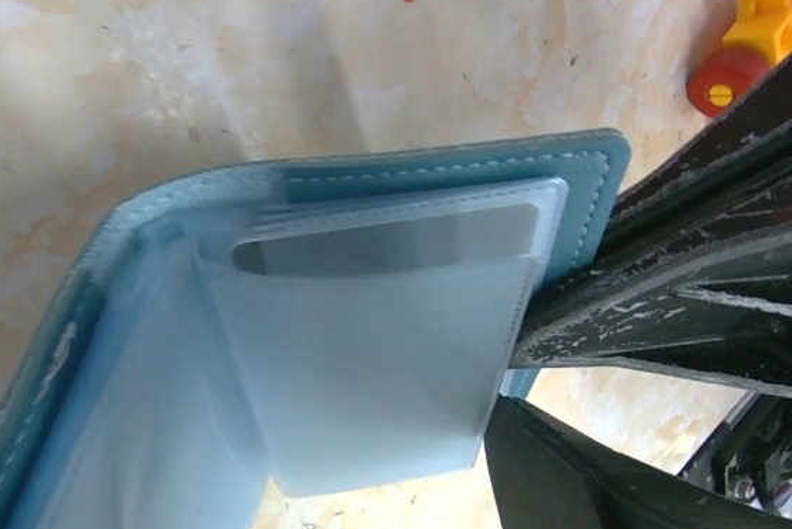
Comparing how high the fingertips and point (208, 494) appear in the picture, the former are higher.
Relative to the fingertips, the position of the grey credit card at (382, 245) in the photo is higher.
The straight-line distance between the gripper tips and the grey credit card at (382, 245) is 6 centimetres.
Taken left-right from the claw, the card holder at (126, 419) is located 3 centimetres left.
